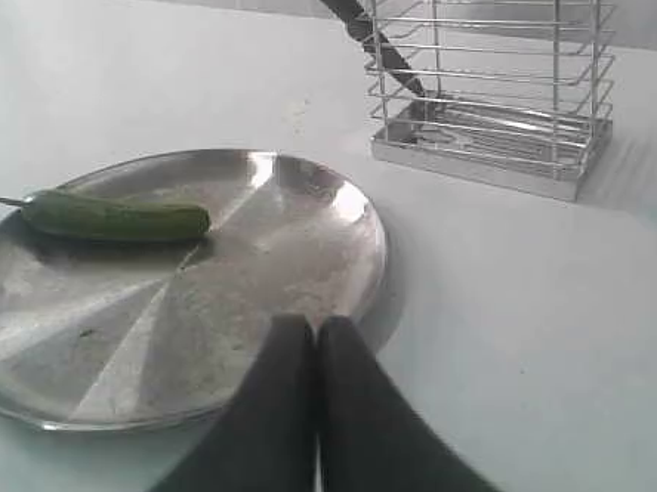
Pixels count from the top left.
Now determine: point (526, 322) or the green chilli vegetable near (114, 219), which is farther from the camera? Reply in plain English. The green chilli vegetable near (114, 219) is further.
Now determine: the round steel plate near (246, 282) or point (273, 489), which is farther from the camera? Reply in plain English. The round steel plate near (246, 282) is further.
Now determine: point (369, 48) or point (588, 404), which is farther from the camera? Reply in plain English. Point (369, 48) is further.
